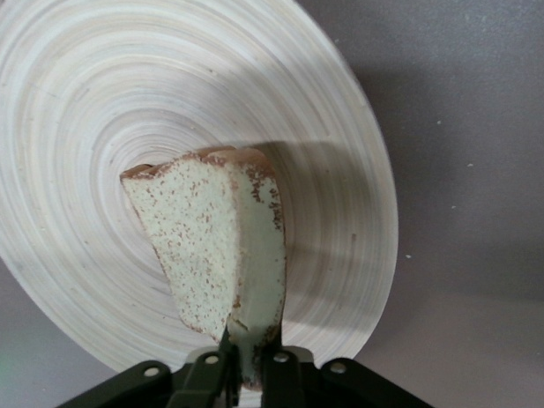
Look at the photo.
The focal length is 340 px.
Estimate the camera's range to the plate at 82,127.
227 millimetres, roughly.
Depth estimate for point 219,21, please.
Roughly 160 millimetres from the viewpoint.
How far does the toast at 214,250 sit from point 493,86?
Close to 150 millimetres.
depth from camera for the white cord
I don't see a white cord.
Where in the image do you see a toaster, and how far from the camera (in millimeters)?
This photo doesn't show any toaster.
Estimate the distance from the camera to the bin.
I don't see any bin in this image.
